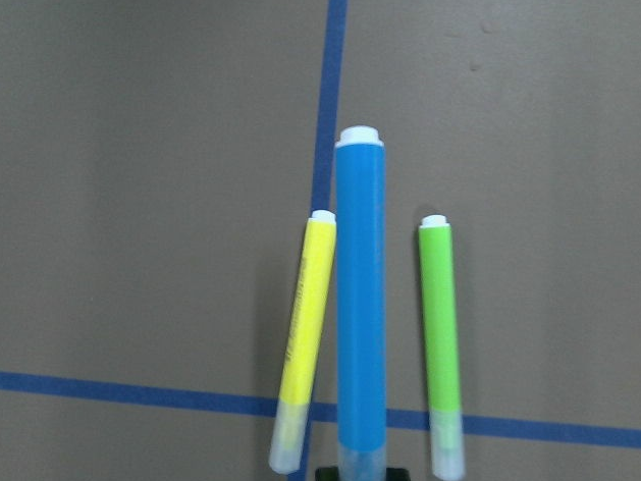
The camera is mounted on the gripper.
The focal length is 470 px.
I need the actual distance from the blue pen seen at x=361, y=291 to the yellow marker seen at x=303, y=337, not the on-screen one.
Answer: Around 11.4 centimetres
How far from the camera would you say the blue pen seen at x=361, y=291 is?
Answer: Around 13.4 centimetres
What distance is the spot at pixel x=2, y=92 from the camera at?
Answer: Around 27.2 centimetres
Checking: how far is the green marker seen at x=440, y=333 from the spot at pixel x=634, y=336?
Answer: Around 11.2 centimetres
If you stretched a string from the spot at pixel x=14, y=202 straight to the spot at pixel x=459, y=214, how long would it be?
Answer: Around 25.4 centimetres
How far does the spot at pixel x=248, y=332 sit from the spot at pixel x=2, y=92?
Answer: Around 20.0 centimetres
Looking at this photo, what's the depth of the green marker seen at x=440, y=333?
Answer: Around 25.4 centimetres
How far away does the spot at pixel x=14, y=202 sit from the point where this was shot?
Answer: Around 27.0 centimetres
